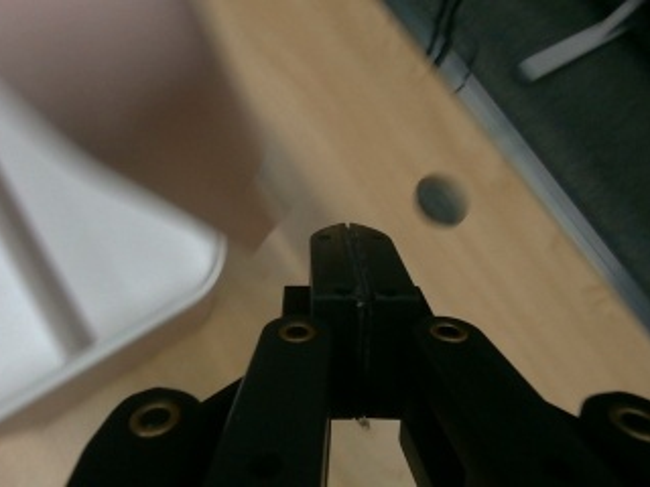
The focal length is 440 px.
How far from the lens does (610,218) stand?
4.160 feet

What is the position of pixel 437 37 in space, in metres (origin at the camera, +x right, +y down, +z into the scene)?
(0.329, -0.605, 1.306)

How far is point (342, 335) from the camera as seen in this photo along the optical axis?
0.269 ft

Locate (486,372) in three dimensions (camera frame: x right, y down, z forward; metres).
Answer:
(0.023, 0.018, 0.064)

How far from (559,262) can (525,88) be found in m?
1.128

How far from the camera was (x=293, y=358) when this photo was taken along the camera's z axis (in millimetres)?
67

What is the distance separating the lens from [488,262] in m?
0.380

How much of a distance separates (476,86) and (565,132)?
299 millimetres

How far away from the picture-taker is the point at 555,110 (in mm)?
1345

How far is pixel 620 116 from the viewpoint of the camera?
4.613ft

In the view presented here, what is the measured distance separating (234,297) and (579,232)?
118.5 cm

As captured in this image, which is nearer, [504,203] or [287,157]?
[287,157]

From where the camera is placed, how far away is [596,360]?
1.238ft

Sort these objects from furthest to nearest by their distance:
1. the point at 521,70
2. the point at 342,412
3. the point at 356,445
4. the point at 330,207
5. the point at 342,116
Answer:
the point at 521,70
the point at 342,116
the point at 330,207
the point at 356,445
the point at 342,412

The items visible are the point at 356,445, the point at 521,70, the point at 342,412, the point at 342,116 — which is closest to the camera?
the point at 342,412

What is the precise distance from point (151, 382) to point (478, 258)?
0.893 ft

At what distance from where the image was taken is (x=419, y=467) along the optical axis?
0.240ft

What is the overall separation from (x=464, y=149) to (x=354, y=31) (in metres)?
0.153

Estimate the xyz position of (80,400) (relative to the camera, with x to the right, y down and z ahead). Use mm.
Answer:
(-155, 100, 271)

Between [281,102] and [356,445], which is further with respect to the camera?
[281,102]

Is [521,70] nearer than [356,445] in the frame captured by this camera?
No

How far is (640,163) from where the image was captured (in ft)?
4.481

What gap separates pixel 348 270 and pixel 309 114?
0.313m
